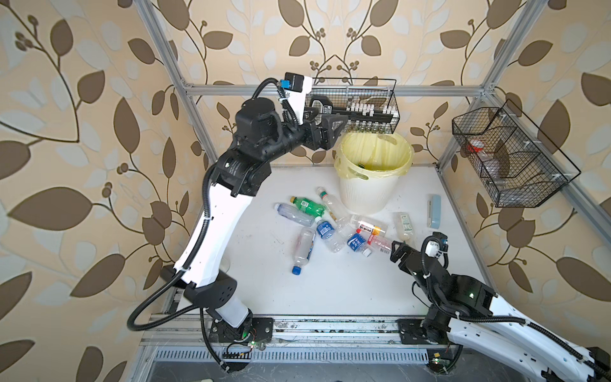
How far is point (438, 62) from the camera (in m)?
0.861
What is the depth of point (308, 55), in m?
0.843
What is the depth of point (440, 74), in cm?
89.7
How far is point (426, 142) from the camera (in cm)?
114.7
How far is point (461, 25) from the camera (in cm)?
77.5
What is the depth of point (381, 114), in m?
0.835
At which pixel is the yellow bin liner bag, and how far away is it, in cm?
(365, 156), 106.0 cm
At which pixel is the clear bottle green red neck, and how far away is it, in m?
(333, 206), 1.026 m
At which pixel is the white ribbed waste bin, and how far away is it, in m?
(368, 196), 0.929 m
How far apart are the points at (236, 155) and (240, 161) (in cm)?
1.9
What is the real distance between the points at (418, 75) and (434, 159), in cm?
49.4
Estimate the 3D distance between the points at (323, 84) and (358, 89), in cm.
13.9
